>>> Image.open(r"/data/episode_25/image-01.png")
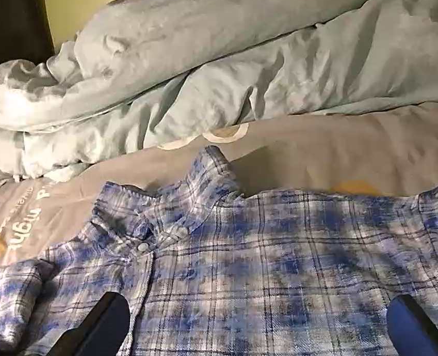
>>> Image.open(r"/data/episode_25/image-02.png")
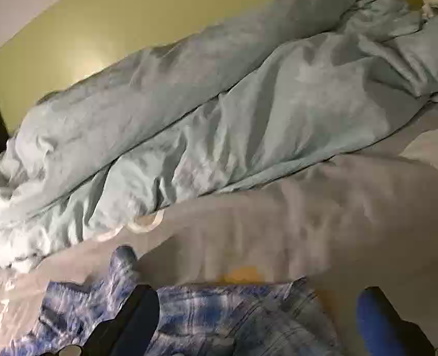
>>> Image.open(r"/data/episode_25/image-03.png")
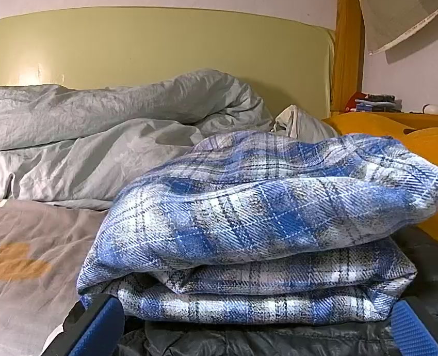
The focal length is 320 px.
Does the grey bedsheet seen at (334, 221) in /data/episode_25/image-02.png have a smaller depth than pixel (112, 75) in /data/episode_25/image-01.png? Yes.
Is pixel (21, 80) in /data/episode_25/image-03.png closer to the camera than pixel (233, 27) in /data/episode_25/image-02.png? No.
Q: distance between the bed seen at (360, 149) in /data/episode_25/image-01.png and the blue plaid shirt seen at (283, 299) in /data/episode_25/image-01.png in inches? 8.7 inches.
